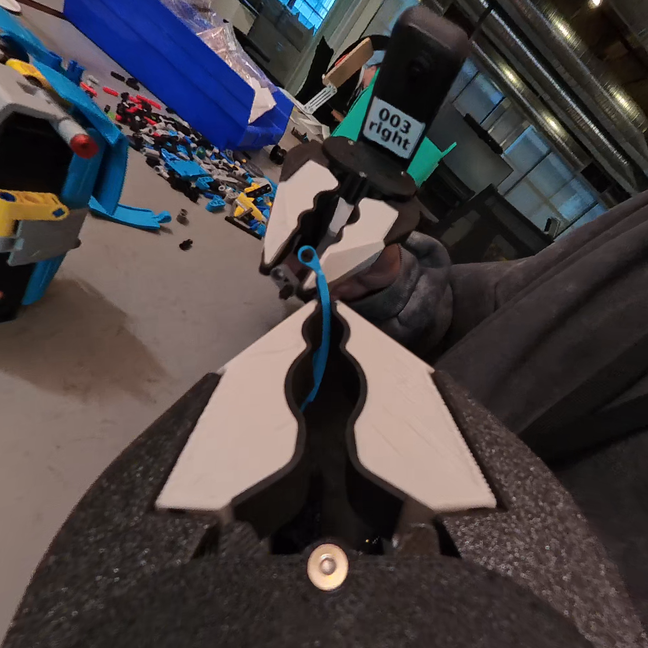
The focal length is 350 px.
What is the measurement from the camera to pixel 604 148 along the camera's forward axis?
15.556ft

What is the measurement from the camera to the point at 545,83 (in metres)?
4.716

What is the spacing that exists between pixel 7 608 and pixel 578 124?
6.444m

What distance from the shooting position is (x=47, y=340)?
0.189m

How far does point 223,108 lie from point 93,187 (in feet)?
1.389

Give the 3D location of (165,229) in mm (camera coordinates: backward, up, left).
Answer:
(-326, 84, 142)

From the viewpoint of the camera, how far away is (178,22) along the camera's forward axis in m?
0.480

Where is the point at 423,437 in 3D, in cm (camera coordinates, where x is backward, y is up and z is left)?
(-7.5, -2.5, -2.2)

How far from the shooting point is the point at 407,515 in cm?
6.5

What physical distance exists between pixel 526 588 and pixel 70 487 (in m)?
0.174

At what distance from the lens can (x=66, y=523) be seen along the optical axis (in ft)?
0.197

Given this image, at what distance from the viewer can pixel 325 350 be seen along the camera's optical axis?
0.134 m

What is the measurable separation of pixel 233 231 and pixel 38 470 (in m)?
0.309

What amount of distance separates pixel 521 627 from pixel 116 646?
2.02 inches

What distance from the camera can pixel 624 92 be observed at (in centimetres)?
414.8

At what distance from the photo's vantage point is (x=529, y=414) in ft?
0.735

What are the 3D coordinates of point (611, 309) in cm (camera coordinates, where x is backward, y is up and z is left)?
(-22.9, 0.9, -19.0)

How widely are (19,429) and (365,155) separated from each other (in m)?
0.252
